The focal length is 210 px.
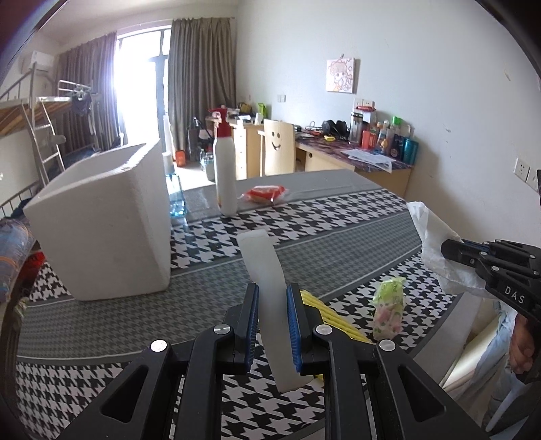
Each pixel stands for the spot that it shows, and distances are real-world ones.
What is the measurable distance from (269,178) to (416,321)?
18.89 inches

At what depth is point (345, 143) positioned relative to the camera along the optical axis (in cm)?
114.9

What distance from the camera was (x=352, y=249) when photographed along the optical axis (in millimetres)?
323

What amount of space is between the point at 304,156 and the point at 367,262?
0.98 metres

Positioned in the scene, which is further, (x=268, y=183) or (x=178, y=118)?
(x=178, y=118)

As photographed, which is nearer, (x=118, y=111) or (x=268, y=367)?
(x=268, y=367)

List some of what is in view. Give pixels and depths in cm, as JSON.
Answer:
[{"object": "foam box", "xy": [101, 223], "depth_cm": 15.7}, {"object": "white foam strip", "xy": [267, 271], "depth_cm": 12.5}]

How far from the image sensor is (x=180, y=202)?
0.38 m

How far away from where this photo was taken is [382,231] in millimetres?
372

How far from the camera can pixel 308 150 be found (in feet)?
3.20

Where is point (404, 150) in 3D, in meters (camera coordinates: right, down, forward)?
(0.758, -0.486, 0.946)

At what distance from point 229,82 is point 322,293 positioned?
3.89 meters

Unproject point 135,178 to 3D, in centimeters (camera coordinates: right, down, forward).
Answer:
(-12.5, -5.2, 15.5)

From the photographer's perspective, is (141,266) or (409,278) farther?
(409,278)

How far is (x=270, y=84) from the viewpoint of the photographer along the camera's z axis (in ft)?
6.74

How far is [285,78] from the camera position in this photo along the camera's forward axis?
176.8 centimetres

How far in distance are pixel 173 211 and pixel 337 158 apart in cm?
70.3

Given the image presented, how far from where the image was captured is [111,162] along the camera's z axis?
24.5cm
